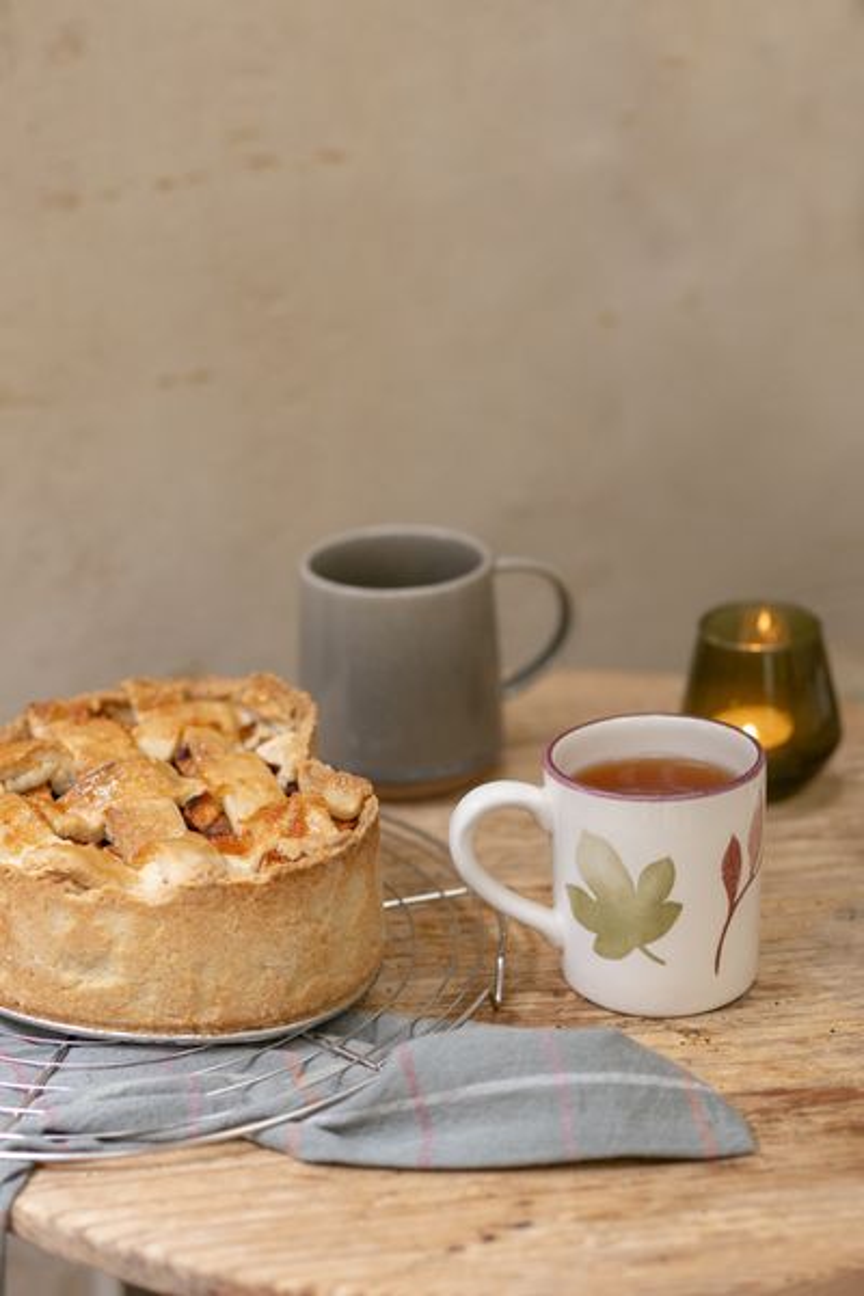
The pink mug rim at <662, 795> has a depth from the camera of 118 cm.
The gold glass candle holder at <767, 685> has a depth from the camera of 138 cm.
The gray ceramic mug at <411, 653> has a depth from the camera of 139 cm.
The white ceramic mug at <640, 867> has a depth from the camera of 119 cm.
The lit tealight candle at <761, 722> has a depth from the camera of 138 cm.
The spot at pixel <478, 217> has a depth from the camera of 182 cm.
